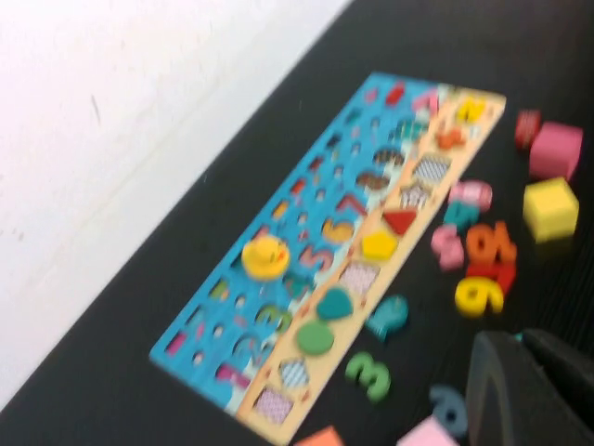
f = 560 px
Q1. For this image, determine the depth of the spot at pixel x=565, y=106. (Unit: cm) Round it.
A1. Roughly 59 cm.

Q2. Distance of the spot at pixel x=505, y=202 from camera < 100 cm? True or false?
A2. True

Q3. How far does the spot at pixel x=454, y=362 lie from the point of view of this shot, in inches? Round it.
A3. I'd say 18 in.

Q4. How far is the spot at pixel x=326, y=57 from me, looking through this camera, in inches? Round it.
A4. Looks like 30 in.

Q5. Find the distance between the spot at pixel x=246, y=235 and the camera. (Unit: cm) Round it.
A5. I'd estimate 61 cm.

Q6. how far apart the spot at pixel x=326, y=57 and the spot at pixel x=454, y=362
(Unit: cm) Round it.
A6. Looks like 47 cm.

